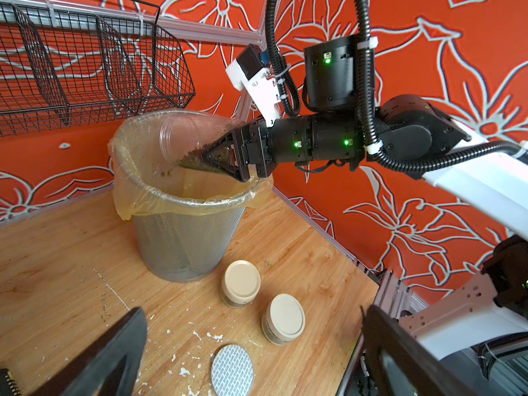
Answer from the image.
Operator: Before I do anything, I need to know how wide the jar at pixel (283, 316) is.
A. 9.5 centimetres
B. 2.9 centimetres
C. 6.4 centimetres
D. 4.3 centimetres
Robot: A
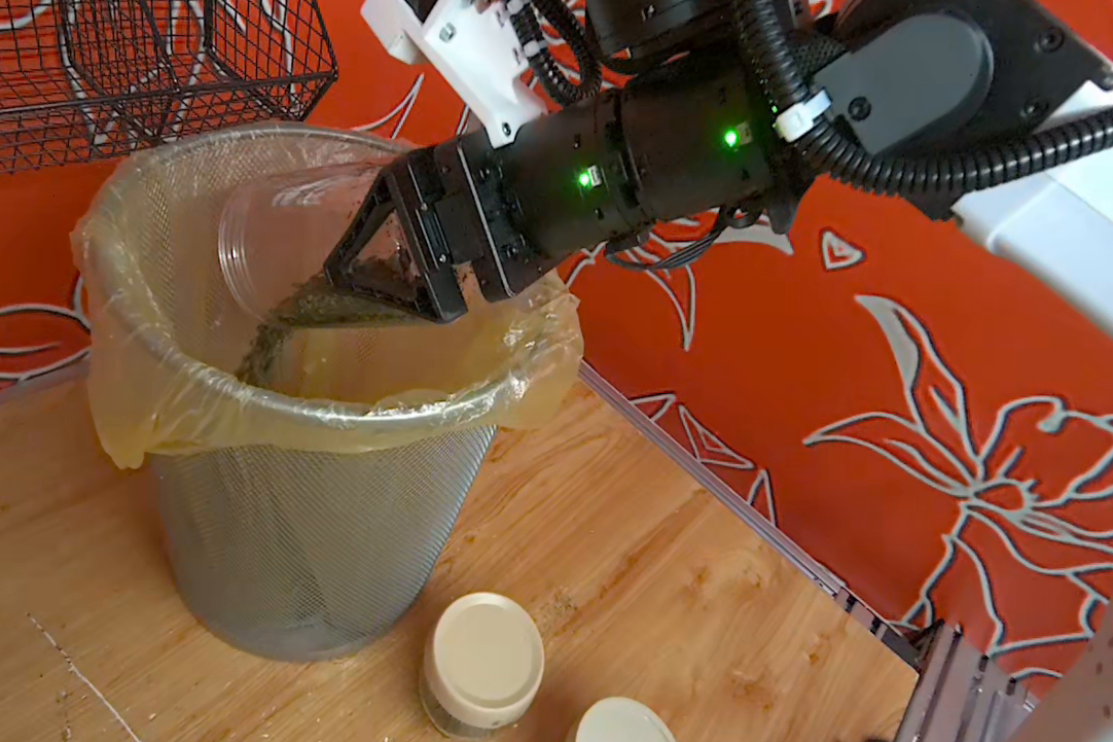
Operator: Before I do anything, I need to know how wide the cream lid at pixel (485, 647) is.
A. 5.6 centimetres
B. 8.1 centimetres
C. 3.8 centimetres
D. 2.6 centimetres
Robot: B
